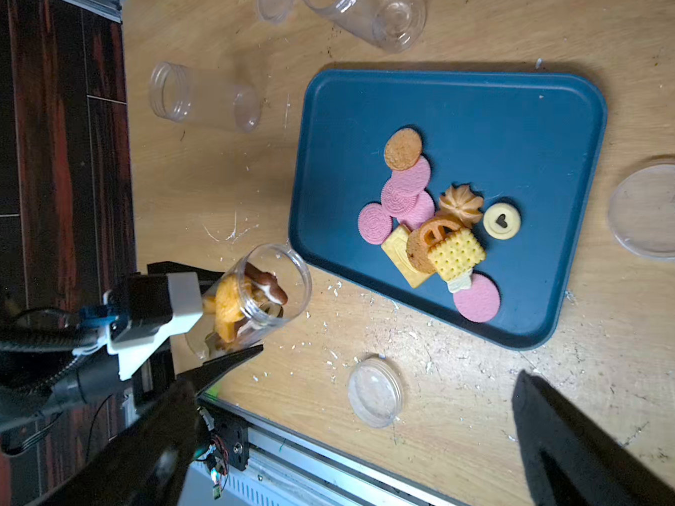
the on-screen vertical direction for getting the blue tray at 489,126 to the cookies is down
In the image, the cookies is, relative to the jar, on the right.
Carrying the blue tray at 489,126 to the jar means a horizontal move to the left in the frame.
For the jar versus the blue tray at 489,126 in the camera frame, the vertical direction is down.
